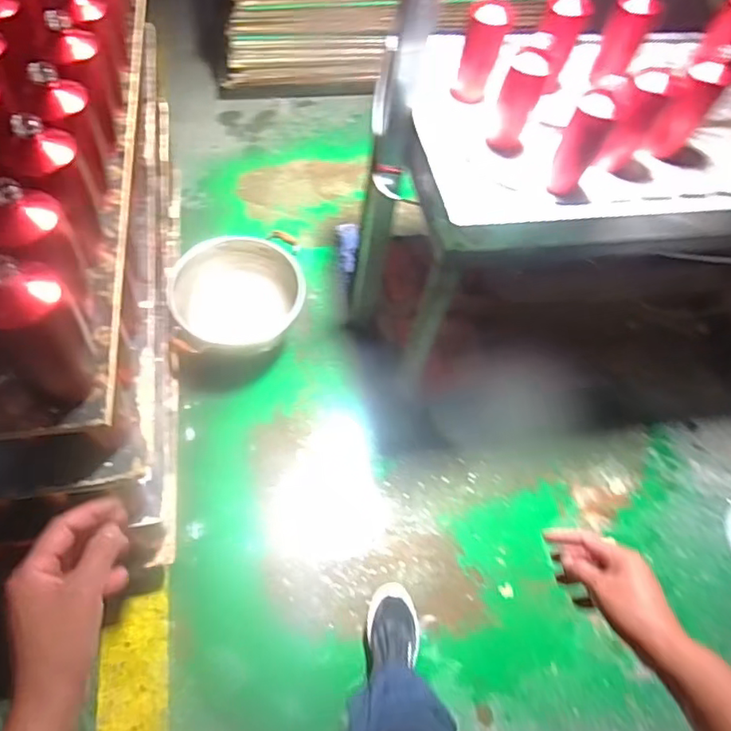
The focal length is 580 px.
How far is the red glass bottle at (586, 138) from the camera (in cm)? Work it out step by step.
Endpoints: (606, 90), (553, 196)
Physical span ~ 19.5 cm
Apparent span = sqrt((606 - 553)**2 + (196 - 90)**2) = 119 px
Distance = focal length * physical span / apparent span = 580 * 19.5 / 119 = 95.0 cm
